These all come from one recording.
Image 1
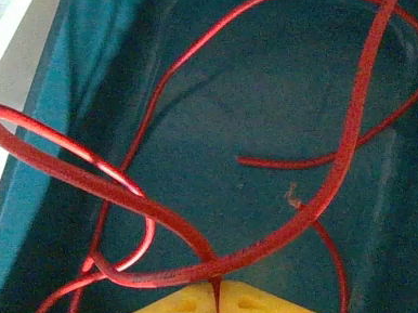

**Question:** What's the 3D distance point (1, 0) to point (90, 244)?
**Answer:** About 14.8cm

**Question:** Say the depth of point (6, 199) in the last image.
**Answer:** About 15.8cm

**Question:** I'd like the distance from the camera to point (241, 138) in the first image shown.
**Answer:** About 21.0cm

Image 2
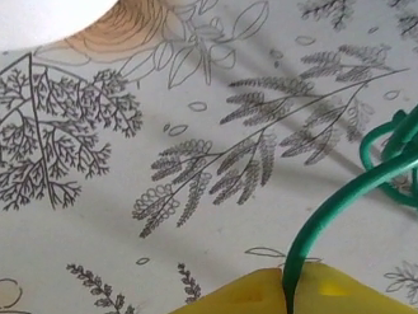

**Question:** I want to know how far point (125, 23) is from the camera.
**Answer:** About 16.3cm

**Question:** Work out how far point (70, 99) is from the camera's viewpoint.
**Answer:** About 15.2cm

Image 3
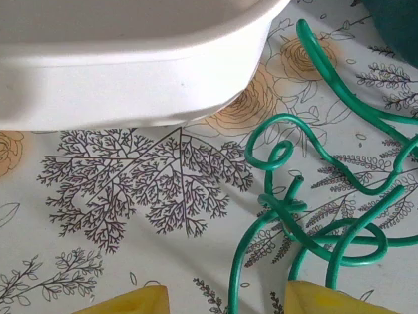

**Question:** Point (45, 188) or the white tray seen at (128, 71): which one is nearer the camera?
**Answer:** The white tray seen at (128, 71)

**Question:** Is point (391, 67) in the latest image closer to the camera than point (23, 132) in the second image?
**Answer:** No

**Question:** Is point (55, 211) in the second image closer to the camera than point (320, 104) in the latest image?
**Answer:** Yes

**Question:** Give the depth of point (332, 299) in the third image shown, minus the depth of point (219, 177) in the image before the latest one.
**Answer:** -7.3cm

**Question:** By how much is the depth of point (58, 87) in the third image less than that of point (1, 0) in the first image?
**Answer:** 11.7cm

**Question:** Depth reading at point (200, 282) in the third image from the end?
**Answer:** About 9.0cm

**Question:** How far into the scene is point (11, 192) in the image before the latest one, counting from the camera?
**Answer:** About 14.1cm

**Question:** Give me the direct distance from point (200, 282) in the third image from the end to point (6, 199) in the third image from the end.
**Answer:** About 10.1cm

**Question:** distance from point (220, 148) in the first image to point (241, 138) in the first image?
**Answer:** About 1.1cm

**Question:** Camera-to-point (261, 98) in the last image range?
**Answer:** About 17.4cm

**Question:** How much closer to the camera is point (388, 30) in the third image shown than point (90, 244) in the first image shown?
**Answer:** 4.1cm

